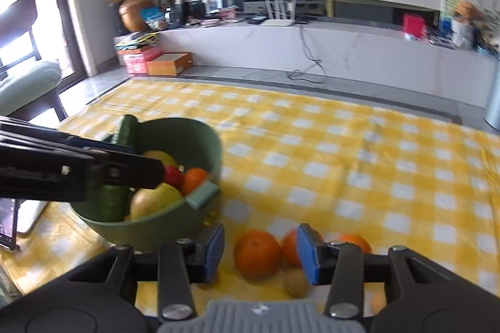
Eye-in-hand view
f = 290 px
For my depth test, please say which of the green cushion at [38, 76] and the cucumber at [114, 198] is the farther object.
The green cushion.
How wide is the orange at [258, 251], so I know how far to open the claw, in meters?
0.046 m.
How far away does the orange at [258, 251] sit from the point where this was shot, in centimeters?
25.6 cm.
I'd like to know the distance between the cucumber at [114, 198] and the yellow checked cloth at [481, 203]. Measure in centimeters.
48.1 cm.
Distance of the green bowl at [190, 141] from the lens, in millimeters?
379 mm.
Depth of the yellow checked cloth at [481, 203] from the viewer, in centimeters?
30.3 cm.
